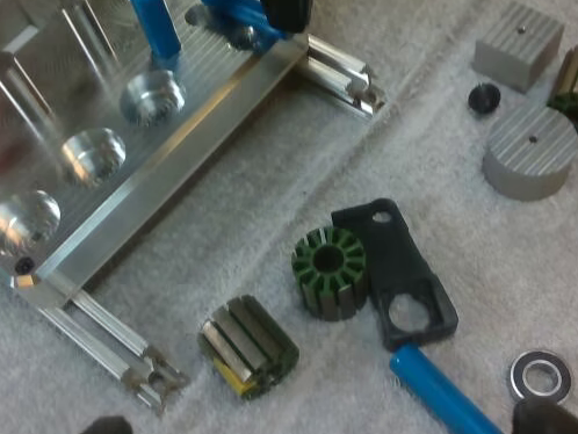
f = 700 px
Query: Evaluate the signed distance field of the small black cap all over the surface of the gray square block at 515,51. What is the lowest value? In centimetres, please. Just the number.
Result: 1.3
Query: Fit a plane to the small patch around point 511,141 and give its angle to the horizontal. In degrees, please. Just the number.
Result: 2
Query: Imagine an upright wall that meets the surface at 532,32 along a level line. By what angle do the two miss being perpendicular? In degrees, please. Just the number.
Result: 1
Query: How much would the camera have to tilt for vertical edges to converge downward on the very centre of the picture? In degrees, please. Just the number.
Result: 31
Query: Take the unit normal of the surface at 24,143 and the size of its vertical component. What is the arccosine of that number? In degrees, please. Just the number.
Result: 2
